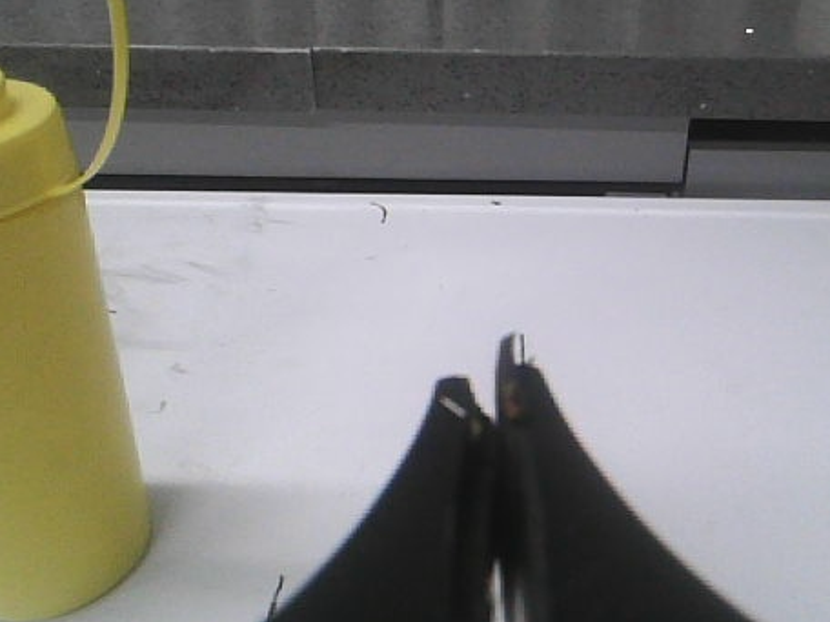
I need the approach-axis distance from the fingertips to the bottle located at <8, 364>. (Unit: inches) 4.5 in.
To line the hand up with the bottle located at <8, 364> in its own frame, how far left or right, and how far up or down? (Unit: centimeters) Left: 13.1 cm and down: 5.8 cm.
